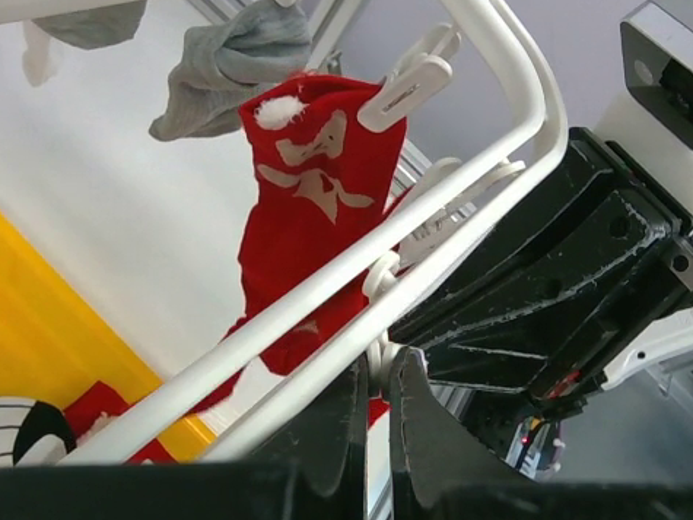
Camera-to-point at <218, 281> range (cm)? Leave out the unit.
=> 56.5
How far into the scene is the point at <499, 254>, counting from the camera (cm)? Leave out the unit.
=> 22.0
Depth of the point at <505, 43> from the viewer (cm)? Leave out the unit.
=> 20.4
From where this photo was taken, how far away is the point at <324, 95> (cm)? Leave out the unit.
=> 23.7
